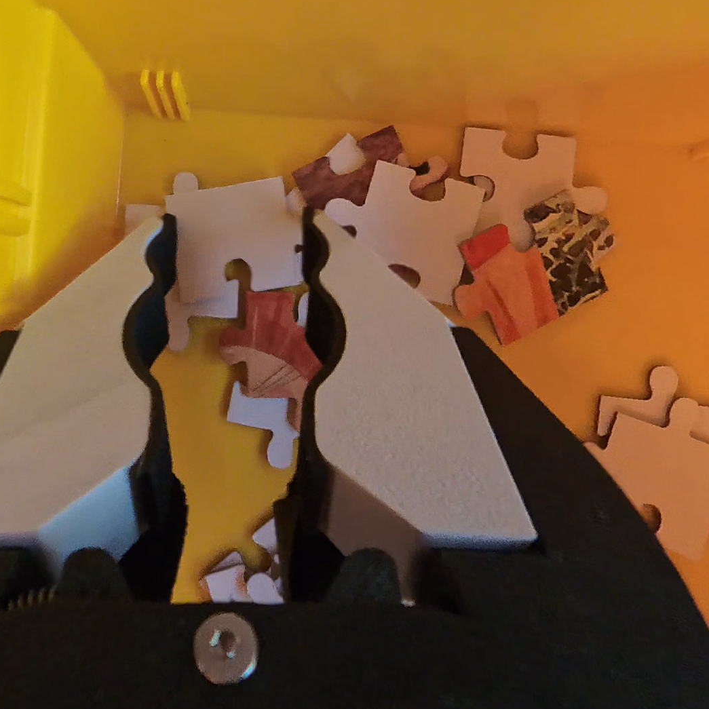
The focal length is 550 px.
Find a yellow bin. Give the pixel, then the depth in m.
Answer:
(296,11), 0.097 m

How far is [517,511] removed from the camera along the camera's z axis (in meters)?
0.07

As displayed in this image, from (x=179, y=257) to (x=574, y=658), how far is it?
122 mm

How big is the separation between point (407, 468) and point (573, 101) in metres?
0.11

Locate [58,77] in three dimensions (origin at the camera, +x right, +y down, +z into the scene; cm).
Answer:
(-6.2, -5.8, 9.7)

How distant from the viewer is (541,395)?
17.4 centimetres

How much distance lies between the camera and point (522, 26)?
0.347 ft

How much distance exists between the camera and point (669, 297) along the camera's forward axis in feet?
0.58

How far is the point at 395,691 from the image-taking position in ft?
0.18

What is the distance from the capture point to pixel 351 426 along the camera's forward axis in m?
0.08

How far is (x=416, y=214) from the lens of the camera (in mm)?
157

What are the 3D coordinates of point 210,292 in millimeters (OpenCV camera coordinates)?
(-42, -18, 150)

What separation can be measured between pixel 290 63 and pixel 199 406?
3.79 inches

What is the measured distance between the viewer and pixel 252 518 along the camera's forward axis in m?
0.16
